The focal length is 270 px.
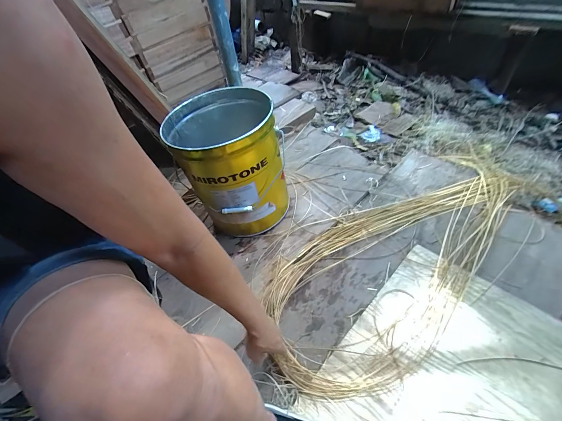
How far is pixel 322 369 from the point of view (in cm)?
58.8

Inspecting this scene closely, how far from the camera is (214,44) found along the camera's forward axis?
1384 millimetres

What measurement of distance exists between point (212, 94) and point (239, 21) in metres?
1.862

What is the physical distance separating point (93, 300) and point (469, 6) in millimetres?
1940

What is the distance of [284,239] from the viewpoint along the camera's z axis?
0.834 metres

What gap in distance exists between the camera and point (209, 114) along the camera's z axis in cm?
80.9

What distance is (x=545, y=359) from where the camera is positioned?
0.550 m

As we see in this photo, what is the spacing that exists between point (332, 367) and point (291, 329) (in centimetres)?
12.3

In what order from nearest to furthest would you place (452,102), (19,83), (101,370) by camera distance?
1. (19,83)
2. (101,370)
3. (452,102)

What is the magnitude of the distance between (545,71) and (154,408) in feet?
6.547

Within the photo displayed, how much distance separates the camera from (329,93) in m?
1.801

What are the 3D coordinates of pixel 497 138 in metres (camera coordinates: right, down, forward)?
(1.035, -0.346, 1.296)

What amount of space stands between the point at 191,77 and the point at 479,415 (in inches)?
62.85

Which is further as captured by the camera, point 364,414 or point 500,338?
point 500,338

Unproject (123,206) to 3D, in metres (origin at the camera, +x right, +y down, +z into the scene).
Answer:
(-0.129, -0.003, 0.223)

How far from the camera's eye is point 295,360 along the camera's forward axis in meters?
0.587

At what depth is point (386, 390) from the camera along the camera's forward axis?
0.551m

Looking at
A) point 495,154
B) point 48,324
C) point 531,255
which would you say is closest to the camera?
point 48,324

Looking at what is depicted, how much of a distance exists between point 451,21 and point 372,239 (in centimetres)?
142.8

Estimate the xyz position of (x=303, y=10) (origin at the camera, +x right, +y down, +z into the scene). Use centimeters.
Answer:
(15.3, -135.4, 183.0)

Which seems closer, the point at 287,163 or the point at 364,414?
the point at 364,414

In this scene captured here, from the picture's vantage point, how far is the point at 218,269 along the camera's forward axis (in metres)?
0.343

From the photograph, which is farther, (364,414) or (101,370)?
(364,414)
